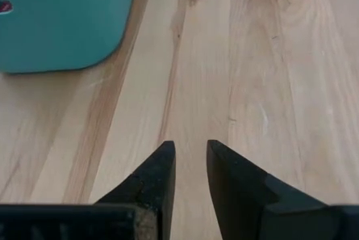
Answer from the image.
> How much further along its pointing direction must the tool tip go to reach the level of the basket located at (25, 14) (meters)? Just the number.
0.102
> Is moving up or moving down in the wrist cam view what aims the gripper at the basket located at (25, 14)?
up
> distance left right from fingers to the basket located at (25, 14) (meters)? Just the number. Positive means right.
-0.111
